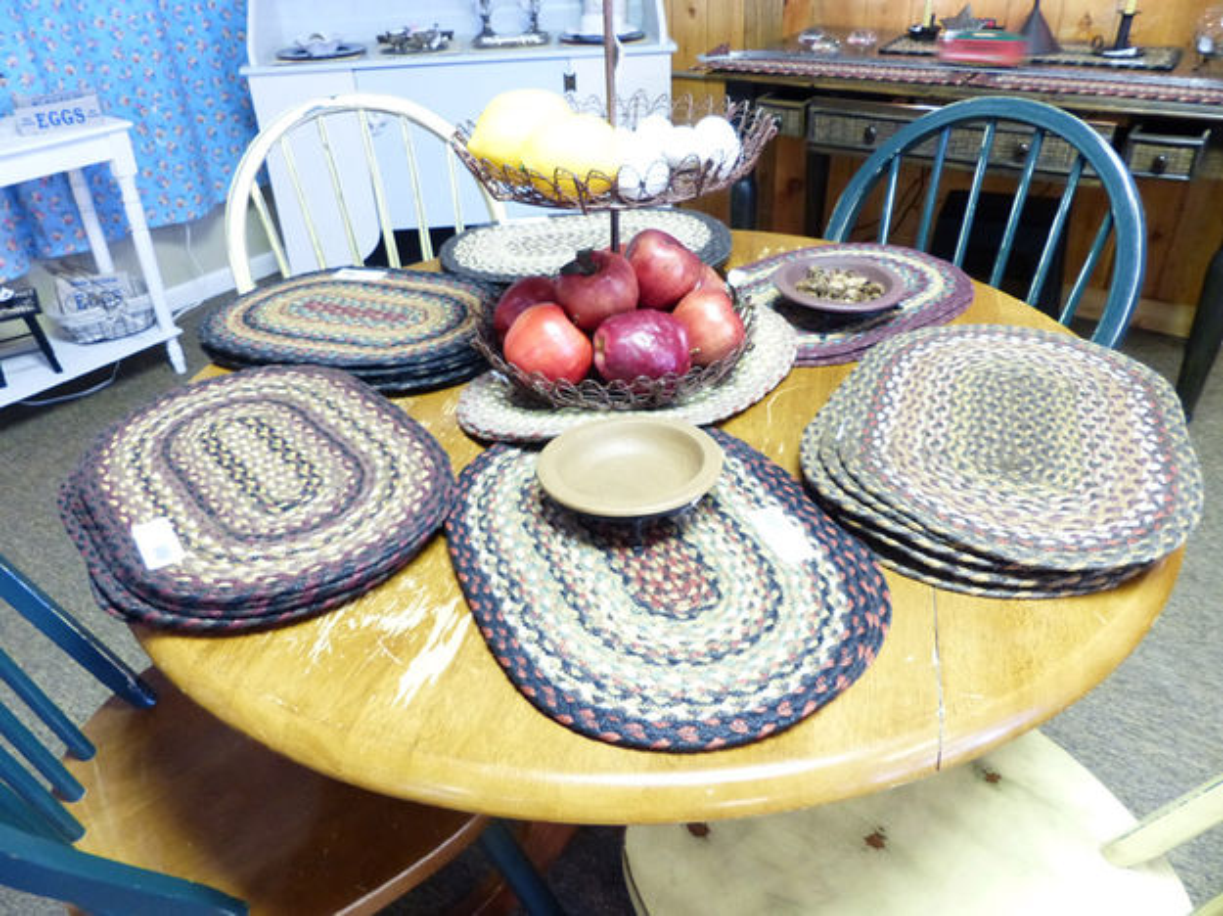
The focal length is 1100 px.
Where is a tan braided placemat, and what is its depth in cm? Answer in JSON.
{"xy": [1014, 447], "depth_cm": 102.0}
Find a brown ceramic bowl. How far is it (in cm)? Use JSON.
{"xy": [629, 466], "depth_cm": 99.2}
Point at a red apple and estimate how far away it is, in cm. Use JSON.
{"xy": [640, 345], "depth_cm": 108.4}
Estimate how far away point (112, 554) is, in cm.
93.2
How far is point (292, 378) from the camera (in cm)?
116.8
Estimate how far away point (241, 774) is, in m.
1.157
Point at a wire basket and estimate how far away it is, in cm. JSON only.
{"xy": [638, 190], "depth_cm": 102.4}
